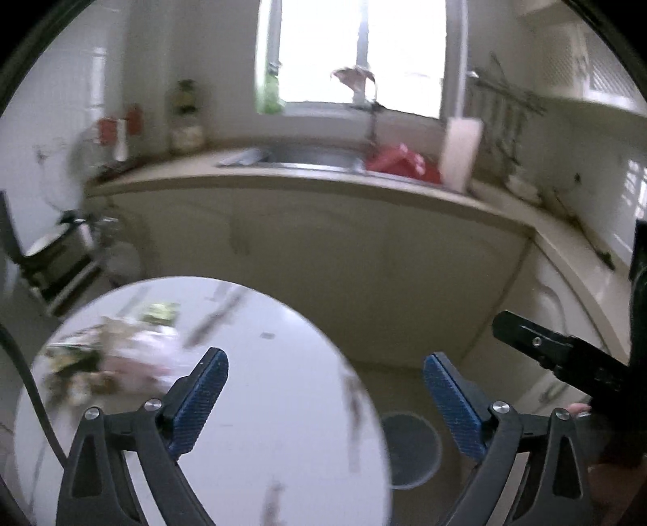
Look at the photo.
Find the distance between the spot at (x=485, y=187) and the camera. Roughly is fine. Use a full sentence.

The spot at (x=485, y=187) lies at roughly 78 centimeters from the camera.

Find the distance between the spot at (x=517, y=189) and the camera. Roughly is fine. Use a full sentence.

The spot at (x=517, y=189) lies at roughly 79 centimeters from the camera.

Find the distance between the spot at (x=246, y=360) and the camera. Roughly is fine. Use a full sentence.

The spot at (x=246, y=360) lies at roughly 29 centimeters from the camera.

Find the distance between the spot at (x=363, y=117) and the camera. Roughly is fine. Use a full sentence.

The spot at (x=363, y=117) lies at roughly 98 centimeters from the camera.

